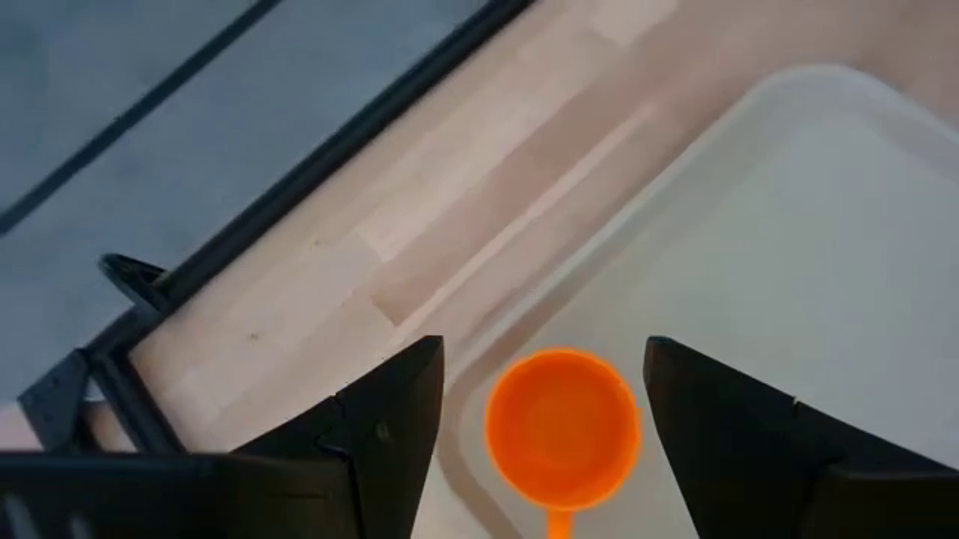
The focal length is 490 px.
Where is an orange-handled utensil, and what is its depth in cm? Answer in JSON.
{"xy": [564, 436], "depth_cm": 28.8}
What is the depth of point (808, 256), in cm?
36.5
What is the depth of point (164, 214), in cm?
155.4
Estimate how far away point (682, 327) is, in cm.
36.3
